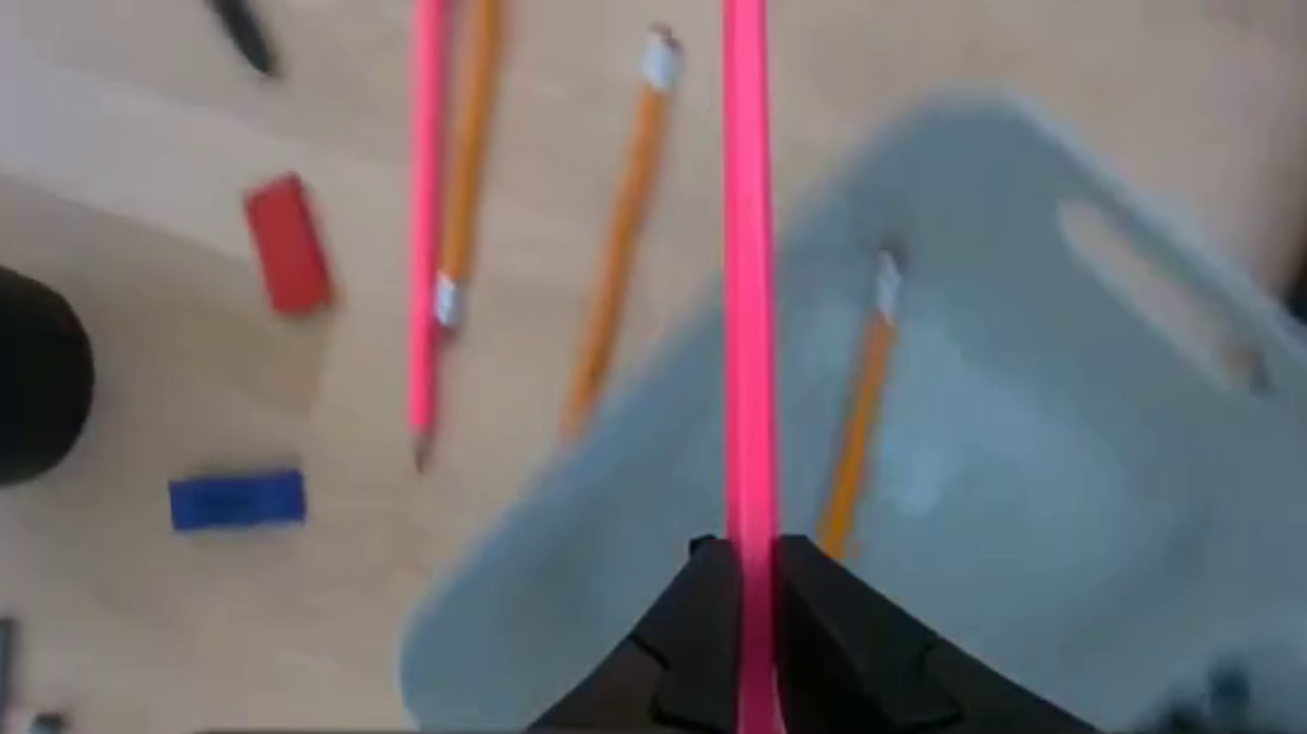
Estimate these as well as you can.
The overall length of the red eraser near (287, 246) works out to 5.1 cm.
Looking through the camera, the red eraser near (287, 246) is about 27.2 cm away.
Relative to the camera, the blue eraser near (237, 501) sits at a depth of 27.5 cm.
